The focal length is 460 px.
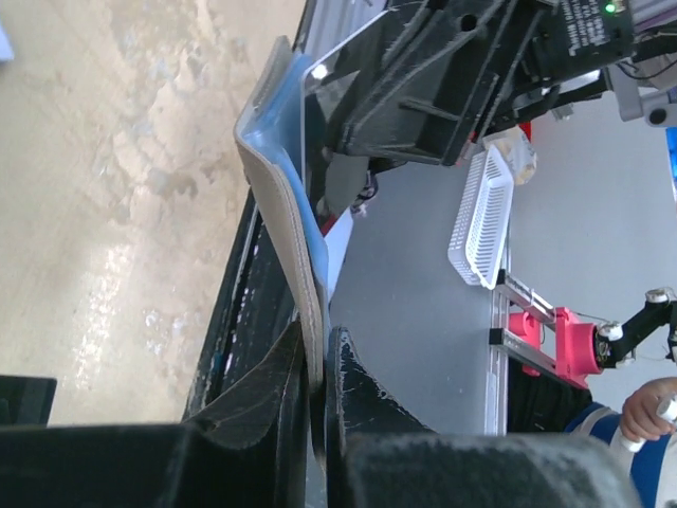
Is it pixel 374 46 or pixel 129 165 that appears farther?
pixel 129 165

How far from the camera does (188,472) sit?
0.04 m

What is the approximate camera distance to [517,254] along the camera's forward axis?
2749 mm

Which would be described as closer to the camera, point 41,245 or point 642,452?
point 41,245

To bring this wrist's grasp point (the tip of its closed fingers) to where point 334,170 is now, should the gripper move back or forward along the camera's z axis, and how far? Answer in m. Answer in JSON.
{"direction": "forward", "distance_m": 0.036}

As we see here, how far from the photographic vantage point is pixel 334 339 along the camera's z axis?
122 mm

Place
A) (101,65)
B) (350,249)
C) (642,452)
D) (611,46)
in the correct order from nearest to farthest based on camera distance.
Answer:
(611,46) → (101,65) → (350,249) → (642,452)

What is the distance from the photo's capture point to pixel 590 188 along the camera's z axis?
2591 millimetres

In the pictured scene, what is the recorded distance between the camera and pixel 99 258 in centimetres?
34.9

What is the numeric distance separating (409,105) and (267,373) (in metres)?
0.14

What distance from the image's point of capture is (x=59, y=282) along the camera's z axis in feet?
1.07

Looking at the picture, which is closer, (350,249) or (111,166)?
(111,166)

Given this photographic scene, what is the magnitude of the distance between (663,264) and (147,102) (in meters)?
2.59

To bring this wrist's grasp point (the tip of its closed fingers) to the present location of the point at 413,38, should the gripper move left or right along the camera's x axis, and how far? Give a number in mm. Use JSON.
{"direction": "right", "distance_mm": 38}

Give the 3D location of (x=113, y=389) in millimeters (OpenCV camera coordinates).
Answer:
(-169, 102, 341)

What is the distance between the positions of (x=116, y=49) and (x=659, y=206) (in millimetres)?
2721

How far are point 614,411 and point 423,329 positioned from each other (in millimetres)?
691

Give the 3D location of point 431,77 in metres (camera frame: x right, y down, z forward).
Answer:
(0.042, -0.080, 0.207)

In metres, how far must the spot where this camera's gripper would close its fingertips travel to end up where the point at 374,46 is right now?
0.12

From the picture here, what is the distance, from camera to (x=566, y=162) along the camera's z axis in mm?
2735

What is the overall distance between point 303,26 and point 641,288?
7.763ft

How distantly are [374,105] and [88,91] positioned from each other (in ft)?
0.96

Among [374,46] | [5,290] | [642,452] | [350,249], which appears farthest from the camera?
[642,452]

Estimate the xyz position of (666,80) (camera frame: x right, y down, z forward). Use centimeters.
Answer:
(50.7, -26.7, 68.9)

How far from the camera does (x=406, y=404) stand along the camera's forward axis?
0.59m

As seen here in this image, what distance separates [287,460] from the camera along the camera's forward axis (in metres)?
0.07

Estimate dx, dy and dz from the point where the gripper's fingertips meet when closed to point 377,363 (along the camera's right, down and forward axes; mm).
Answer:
(54, 109, 411)
